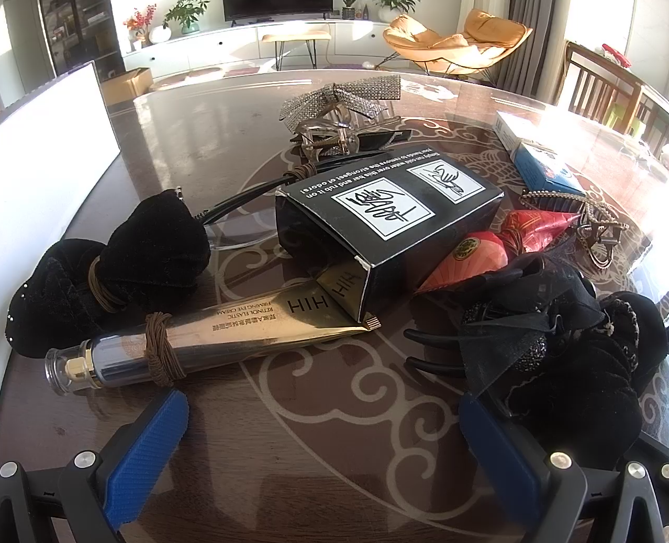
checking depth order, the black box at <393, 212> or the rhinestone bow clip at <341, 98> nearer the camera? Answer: The black box.
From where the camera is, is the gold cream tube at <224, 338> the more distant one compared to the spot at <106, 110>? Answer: No.
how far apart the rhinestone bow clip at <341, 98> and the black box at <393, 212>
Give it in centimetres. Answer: 9.3 centimetres.
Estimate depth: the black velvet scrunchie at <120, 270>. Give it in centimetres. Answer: 9.8 centimetres.
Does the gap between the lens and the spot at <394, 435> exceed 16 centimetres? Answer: No.
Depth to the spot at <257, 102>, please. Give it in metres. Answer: 0.277 metres.
